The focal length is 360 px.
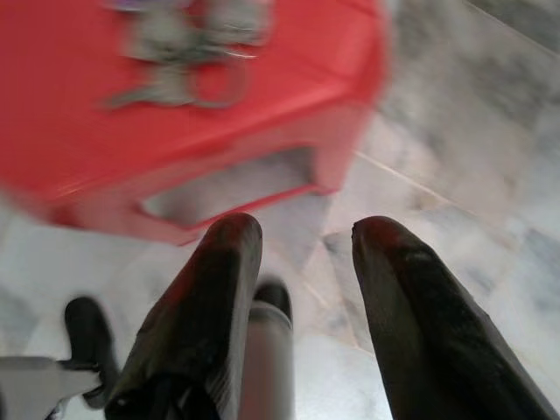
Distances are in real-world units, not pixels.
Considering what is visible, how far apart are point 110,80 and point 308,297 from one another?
1.711 ft

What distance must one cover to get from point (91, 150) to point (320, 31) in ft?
0.55

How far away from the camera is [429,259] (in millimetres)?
71

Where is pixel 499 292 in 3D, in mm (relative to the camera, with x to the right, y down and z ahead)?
(428, 169, 676)

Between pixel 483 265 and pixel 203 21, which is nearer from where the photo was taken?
pixel 203 21

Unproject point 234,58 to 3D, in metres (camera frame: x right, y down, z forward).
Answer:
(-0.027, -0.094, 0.227)

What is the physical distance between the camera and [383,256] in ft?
0.25

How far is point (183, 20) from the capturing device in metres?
0.22

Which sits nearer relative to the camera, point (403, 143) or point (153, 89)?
point (153, 89)

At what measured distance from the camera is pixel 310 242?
660mm

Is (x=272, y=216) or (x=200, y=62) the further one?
(x=272, y=216)

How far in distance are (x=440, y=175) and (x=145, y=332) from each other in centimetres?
71.5

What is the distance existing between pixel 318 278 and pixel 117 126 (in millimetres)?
503

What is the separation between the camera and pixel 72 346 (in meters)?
0.57

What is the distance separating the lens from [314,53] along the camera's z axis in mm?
235

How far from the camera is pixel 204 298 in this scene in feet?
0.20

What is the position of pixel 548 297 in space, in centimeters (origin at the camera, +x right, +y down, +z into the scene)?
(52.7, 17.9, 68.1)

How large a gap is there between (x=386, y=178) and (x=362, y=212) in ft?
0.27

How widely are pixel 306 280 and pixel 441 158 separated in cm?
35.3

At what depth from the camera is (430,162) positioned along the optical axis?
0.69 meters

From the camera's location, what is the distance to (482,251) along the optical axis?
0.68m
